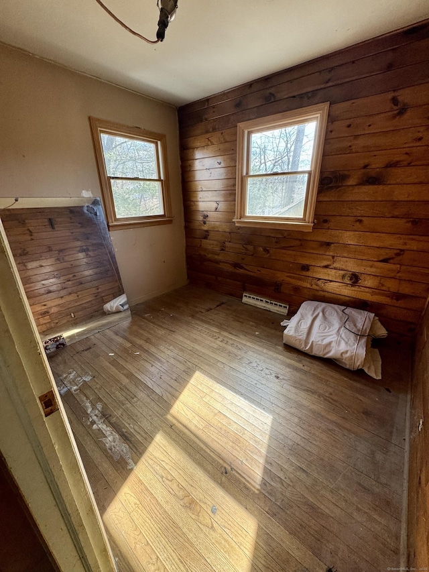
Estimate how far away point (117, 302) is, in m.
2.72
